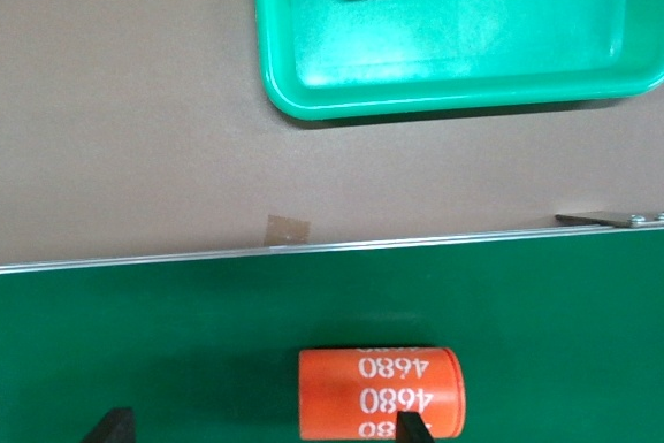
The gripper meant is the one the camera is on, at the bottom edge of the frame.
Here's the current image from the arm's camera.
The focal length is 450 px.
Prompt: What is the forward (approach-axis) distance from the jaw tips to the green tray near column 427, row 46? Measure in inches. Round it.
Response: 6

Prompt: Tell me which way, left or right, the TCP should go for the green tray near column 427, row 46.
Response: right

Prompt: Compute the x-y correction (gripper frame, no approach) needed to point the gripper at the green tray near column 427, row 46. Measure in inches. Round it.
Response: 4 right, 7 up

